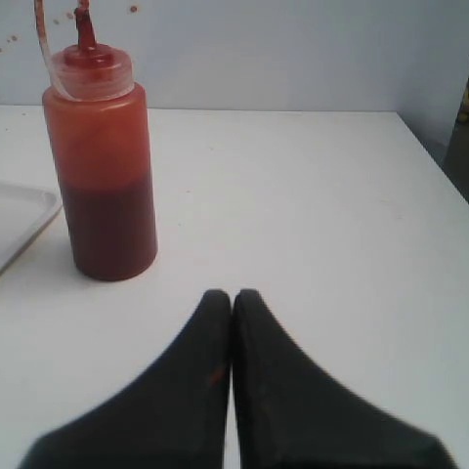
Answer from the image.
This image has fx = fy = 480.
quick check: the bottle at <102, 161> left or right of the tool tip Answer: The bottle at <102, 161>? left.
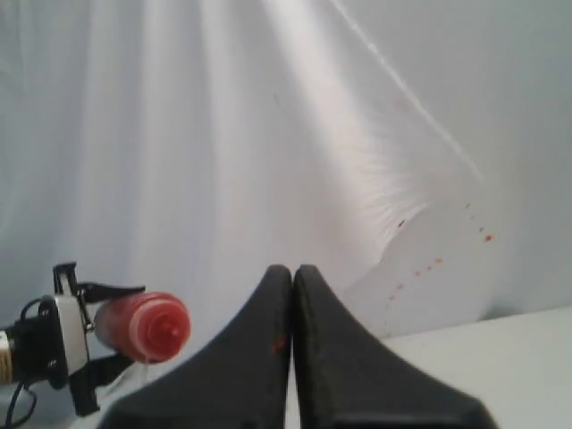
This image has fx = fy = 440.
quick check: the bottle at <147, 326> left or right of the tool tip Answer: The bottle at <147, 326>? left.
